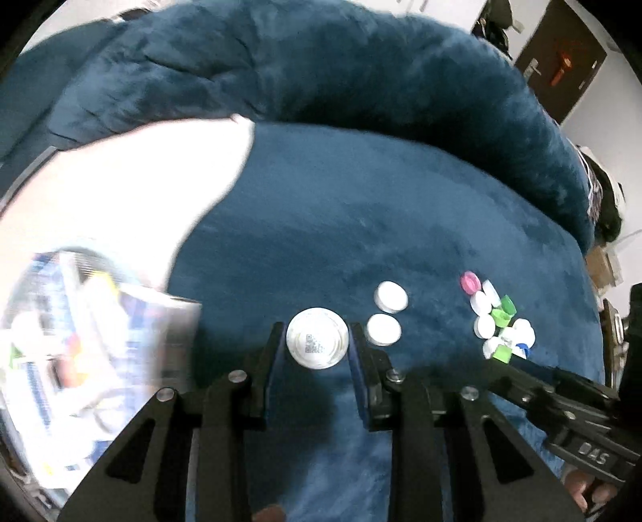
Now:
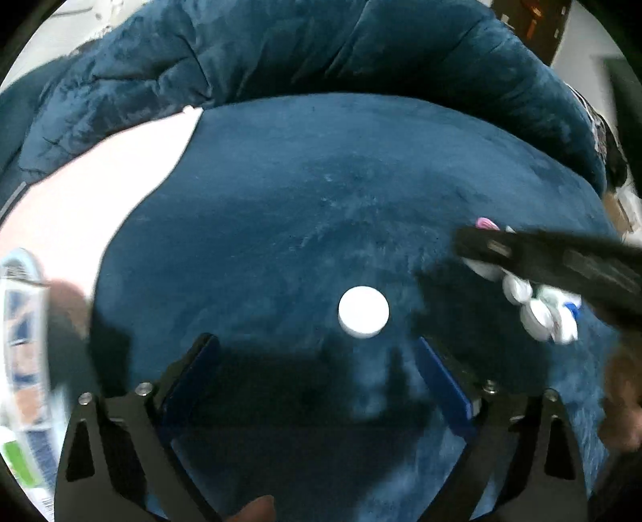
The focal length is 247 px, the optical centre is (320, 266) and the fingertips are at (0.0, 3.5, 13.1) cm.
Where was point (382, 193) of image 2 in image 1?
[401, 243]
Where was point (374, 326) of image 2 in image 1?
[389, 341]
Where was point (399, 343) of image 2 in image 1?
[399, 356]
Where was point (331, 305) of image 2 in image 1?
[362, 324]
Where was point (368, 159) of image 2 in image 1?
[393, 209]
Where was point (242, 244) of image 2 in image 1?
[296, 269]
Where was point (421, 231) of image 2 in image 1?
[424, 278]
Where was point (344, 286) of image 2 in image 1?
[371, 312]
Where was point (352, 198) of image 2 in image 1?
[380, 244]
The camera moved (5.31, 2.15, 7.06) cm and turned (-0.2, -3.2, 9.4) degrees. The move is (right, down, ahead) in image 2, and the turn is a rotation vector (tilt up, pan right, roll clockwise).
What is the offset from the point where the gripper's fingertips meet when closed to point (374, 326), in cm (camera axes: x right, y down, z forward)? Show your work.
Match in image 1: (389, 341)
Lens distortion: too large to triangulate
Estimated depth ≈ 14.1 cm
Right of the camera = (x - centre x) * depth / focal length = (374 - 320) * 14.1 / 247 = 3.1 cm
Down from the camera = (y - centre y) * depth / focal length = (326 - 266) * 14.1 / 247 = 3.4 cm
From the fingertips = (right, down, depth) - fingertips = (3.1, 3.4, 14.1) - (0.0, 3.5, 13.1) = (3.1, -0.1, 1.0) cm
Would the fingertips close on that exact spot? maybe
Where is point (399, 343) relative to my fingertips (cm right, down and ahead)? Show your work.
Match in image 1: (399, 356)
Lens distortion: too large to triangulate
Estimated depth ≈ 14.8 cm
Right of the camera ≈ 5.1 cm
Down from the camera ≈ 5.0 cm
From the fingertips = (right, down, depth) - fingertips = (5.1, 5.0, 14.8) - (0.0, 3.5, 13.1) = (5.1, 1.5, 1.7) cm
Would the fingertips close on that exact spot? no
